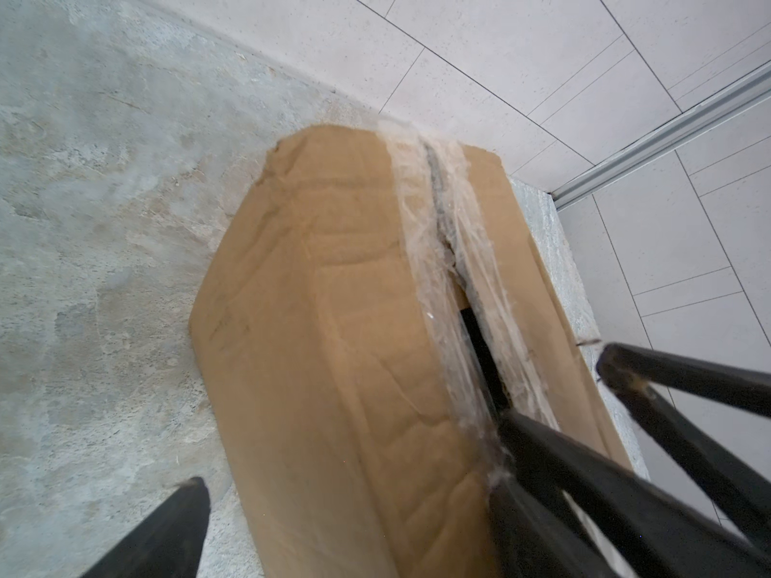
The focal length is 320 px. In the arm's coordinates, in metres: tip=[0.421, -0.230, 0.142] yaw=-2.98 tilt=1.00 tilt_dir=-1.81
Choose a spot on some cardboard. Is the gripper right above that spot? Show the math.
Cardboard: at (358, 468)
Going straight down, the gripper lands at: (344, 494)
Gap right in the picture ≈ -0.009 m (as if seen from straight overhead; perspective puts the point's pixel right of the landing spot)
Gap up in the picture ≈ 0.007 m
Picture right, in the arm's axes = (cos(yaw), sin(yaw)) = (cos(-2.98), sin(-2.98)) = (-0.987, -0.161)
Picture up, in the arm's axes = (-sin(yaw), cos(yaw)) = (0.161, -0.987)
Move = gap right × picture right + gap up × picture up = -0.009 × (-0.987, -0.161) + 0.007 × (0.161, -0.987) = (0.010, -0.005) m
Goal = tip + move = (0.421, -0.230) + (0.010, -0.005) = (0.431, -0.235) m
Length of the move = √(0.010² + (-0.005)²) = 0.011 m
Lined up (within 0.02 m)? 0.011 < 0.02, so yes
